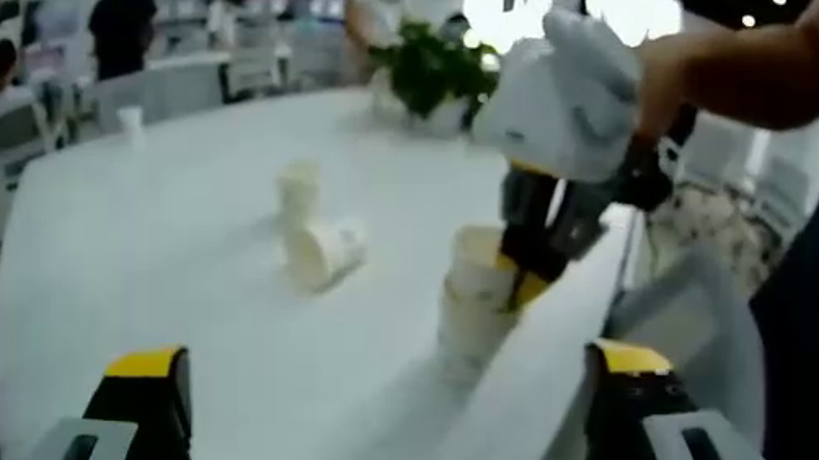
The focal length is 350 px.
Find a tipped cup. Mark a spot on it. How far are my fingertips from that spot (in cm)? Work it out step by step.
Where the fingertips would meet: pixel (369, 337), depth ~ 12.4 cm
Tipped cup: pixel (328, 252), depth ~ 46.2 cm
Forward = object depth - fingertip depth = 46.2 - 12.4 = 33.8 cm
Right of the fingertips ~ -6.1 cm
Down from the fingertips ~ 1.5 cm
Distance = sqrt(forward**2 + right**2 + down**2) = sqrt(33.8**2 + (-6.1)**2 + 1.5**2) = 34.4 cm
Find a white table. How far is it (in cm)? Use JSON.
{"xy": [147, 274], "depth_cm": 47.5}
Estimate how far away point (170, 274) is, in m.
0.485
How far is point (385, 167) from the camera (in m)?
0.938
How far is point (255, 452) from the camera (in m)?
0.271
